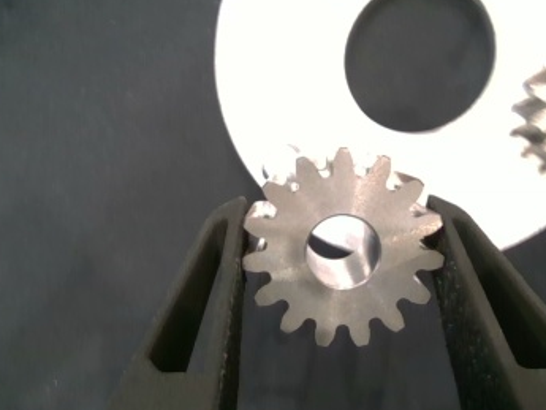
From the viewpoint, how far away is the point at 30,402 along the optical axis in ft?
0.728

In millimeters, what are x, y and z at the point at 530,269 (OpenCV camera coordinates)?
(89, 23, 174)

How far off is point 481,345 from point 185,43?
152 mm

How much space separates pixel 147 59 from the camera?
0.196 m

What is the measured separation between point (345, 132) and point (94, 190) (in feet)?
0.334

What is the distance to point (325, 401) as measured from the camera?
0.194 meters

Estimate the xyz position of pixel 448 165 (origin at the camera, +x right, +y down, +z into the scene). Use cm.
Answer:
(5.9, -1.3, 17.2)

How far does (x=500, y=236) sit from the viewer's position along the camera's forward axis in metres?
0.170

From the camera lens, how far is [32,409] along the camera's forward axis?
0.222m

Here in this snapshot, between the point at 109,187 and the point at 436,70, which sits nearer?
the point at 436,70

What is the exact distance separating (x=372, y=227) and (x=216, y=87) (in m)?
0.107

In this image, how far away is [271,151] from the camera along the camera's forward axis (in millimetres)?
184

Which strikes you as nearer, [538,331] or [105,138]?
[538,331]

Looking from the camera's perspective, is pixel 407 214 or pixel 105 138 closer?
pixel 407 214

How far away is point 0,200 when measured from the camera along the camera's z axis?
216 mm

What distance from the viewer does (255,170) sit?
186mm

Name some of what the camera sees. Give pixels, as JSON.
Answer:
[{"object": "planetary gear", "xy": [344, 254]}]

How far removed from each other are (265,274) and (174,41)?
3.61 inches
